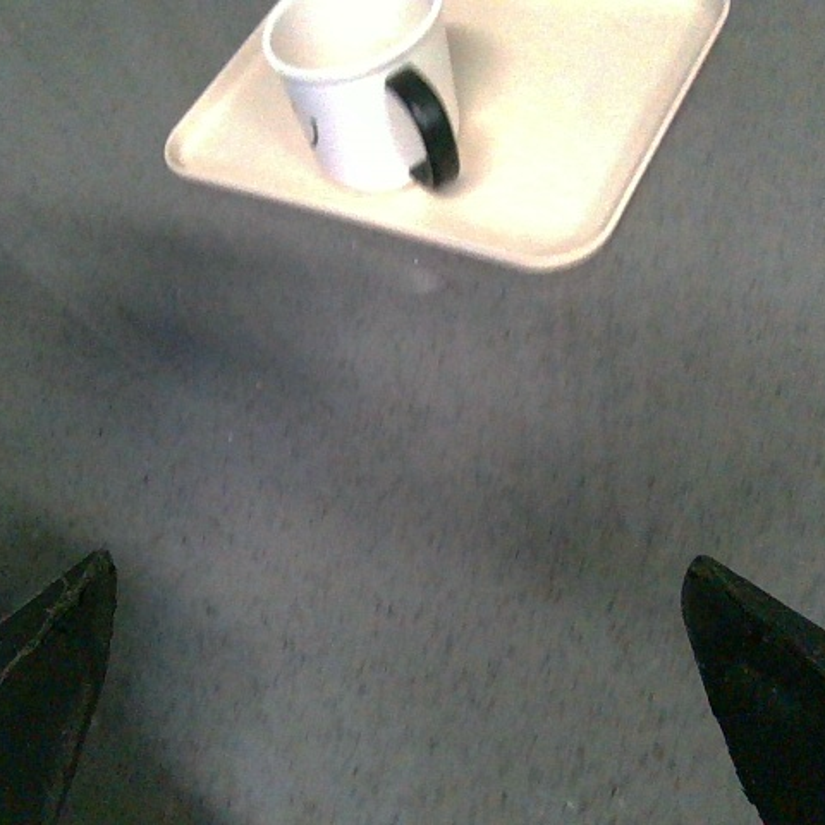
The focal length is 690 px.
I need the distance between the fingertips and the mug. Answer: The distance from the fingertips to the mug is 29.2 cm.
